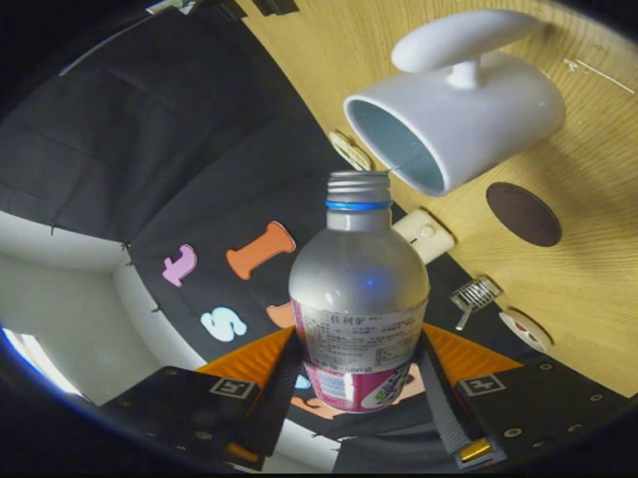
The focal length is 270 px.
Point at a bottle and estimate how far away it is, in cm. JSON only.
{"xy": [359, 283], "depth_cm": 9.7}
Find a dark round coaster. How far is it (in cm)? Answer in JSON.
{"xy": [523, 212], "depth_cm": 20.3}
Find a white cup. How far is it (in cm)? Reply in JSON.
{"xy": [446, 118], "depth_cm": 6.8}
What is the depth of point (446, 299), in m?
0.849
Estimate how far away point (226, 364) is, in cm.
9.3
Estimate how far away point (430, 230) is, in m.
0.524
